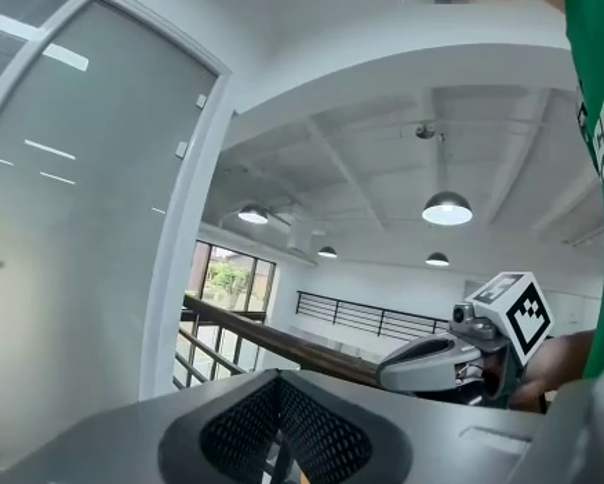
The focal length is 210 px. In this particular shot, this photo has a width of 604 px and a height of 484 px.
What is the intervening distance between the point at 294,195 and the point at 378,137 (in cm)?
222.7

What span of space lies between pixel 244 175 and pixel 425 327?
571.3cm

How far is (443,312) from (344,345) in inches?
114.98

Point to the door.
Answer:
(71, 240)

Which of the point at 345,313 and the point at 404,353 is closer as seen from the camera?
the point at 404,353

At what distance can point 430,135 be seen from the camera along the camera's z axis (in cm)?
181.8

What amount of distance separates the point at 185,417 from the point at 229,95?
1.416m

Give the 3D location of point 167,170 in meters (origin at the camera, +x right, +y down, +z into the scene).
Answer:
(-0.617, -0.353, 0.848)

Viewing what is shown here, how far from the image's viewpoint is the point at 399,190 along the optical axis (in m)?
4.073

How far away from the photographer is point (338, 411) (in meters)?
0.060

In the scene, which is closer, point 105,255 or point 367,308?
point 105,255

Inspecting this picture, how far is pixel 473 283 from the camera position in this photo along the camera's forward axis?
4.679 meters

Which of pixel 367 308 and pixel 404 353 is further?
pixel 367 308

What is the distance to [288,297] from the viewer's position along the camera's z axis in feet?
21.033

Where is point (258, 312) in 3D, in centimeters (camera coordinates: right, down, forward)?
(-128.9, 210.3, 589.6)

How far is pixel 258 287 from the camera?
19.501 ft

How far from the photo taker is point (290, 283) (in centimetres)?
650.0

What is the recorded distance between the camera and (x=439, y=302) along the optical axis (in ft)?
16.122
